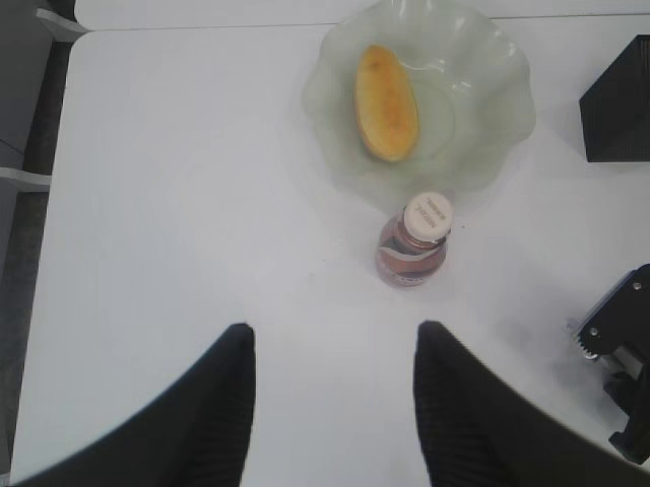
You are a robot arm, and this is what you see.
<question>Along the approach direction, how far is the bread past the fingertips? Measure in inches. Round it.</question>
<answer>around 15 inches</answer>
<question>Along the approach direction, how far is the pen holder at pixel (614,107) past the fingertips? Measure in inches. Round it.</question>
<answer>around 14 inches</answer>
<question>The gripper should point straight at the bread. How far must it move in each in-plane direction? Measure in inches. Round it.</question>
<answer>right by 2 inches, then up by 0 inches</answer>
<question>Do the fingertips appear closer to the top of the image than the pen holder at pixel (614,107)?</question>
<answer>no</answer>
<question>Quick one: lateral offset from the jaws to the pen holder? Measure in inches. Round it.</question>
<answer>right by 10 inches</answer>
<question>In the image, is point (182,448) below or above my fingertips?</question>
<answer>below</answer>
